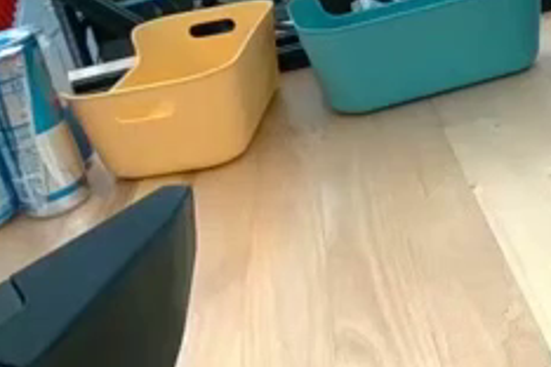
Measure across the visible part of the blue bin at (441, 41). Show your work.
Physical span ≈ 18.7 cm
Edges: (309, 60), (539, 0)
Span in pixels = √((539 − 309)² + (60 − 0)²) = 238 px
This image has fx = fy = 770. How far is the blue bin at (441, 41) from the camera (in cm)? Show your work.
Depth = focal length × physical span / span in pixels = 770 × 18.7 / 238 = 60.5 cm
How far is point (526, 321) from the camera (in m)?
0.35
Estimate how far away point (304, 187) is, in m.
0.53
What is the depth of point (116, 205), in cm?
56.0
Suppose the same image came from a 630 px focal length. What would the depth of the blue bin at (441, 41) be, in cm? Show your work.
Depth = focal length × physical span / span in pixels = 630 × 18.7 / 238 = 49.5 cm
